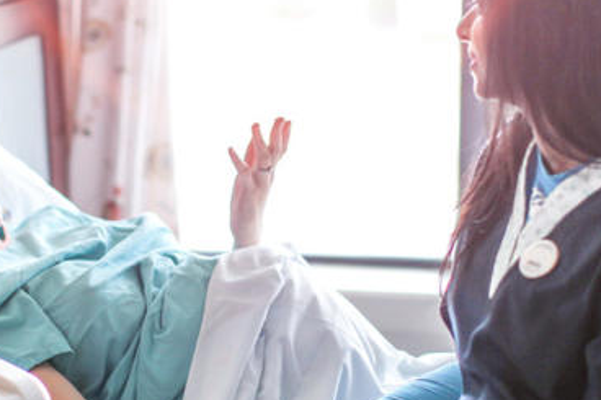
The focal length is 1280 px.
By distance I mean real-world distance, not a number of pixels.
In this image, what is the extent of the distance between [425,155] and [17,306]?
3.93 m

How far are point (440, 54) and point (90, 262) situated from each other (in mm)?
4560

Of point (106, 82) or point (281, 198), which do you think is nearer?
point (106, 82)

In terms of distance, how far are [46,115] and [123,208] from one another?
0.28 m

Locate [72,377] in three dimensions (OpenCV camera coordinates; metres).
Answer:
(-0.31, 0.24, 1.73)

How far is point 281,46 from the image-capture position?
6032mm

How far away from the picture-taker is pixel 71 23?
304 centimetres

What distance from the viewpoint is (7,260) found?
1.87 metres

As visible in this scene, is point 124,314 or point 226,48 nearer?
point 124,314

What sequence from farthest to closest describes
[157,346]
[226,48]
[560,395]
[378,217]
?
[226,48] > [378,217] > [157,346] > [560,395]

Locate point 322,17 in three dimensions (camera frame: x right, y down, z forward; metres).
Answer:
(0.10, -0.89, 6.25)

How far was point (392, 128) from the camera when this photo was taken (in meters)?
5.78

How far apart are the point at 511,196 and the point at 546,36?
248 millimetres

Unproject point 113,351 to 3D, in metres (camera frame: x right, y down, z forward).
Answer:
(-0.26, 0.21, 1.76)

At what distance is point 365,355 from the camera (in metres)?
1.83

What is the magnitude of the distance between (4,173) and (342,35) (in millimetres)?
4099

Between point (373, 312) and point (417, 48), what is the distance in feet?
11.5

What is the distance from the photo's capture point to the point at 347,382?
179 centimetres

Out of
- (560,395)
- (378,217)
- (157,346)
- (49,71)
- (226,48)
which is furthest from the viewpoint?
(226,48)

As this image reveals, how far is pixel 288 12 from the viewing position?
20.6 ft

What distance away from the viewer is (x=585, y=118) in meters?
1.24

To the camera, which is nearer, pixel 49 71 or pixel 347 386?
pixel 347 386

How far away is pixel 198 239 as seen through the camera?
3.75 meters
